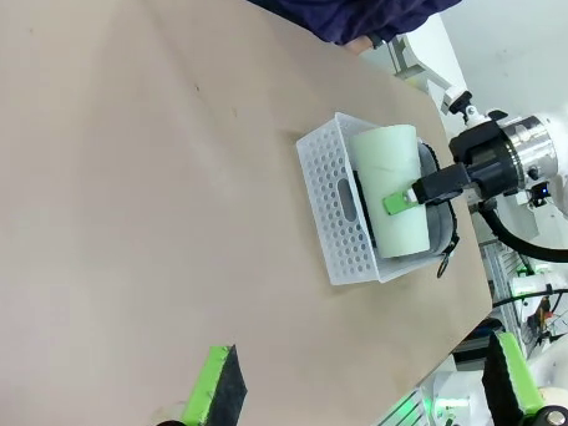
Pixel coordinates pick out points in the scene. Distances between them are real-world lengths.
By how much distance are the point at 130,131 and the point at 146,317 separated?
16.4cm

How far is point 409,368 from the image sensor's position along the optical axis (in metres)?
0.647

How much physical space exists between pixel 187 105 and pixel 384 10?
1.365 ft

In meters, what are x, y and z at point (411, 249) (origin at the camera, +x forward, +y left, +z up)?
(0.538, -0.156, -0.045)

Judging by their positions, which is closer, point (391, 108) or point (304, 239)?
point (304, 239)

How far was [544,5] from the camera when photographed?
2491mm

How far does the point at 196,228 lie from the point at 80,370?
0.571 ft

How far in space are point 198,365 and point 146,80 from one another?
10.66 inches

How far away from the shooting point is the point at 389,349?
2.030ft

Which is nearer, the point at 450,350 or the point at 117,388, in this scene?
the point at 117,388

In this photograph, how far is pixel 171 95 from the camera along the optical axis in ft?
1.439

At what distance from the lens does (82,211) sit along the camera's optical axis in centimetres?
33.4

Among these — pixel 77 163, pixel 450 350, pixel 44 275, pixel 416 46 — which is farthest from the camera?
pixel 416 46

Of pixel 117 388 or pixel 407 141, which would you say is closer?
pixel 117 388

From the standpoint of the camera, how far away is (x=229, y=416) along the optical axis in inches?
4.81

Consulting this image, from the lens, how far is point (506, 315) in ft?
6.182

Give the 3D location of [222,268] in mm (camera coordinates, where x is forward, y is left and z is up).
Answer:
(431, 60, -53)

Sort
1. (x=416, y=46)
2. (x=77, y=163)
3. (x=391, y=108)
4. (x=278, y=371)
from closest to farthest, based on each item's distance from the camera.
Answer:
(x=77, y=163) → (x=278, y=371) → (x=391, y=108) → (x=416, y=46)

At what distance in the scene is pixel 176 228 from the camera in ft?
1.317

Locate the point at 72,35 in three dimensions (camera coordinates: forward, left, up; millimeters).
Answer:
(360, 195, 159)

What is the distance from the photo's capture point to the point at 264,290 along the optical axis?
0.467 metres

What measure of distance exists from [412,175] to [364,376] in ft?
0.875

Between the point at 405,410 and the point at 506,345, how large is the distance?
0.834 meters
